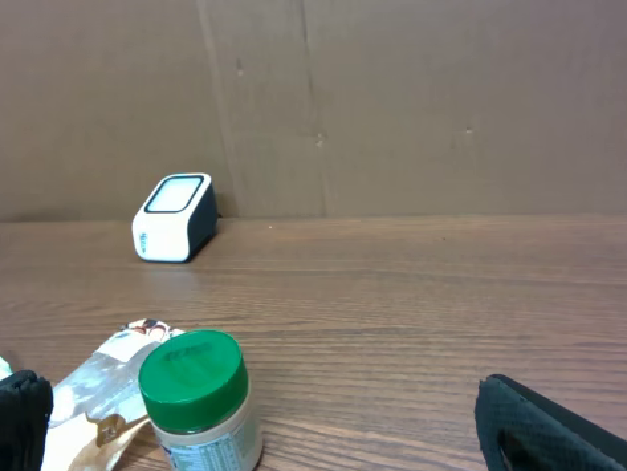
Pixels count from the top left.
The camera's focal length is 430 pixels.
> Check: the jar lies to the left of the end effector? Reply YES or NO.
YES
> Along the tool's pointing axis, how far past the tip is the jar, in inches?
Projected onto the approach axis, the distance from the fingertips to the jar comes to 4.9 inches.
